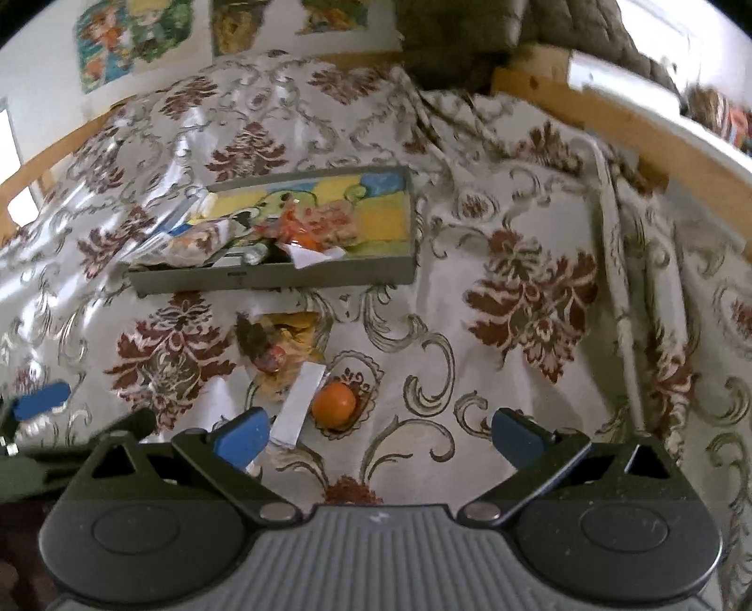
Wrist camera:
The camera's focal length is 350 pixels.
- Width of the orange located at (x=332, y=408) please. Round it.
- 3 cm
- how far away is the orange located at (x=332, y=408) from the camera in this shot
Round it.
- 24 cm
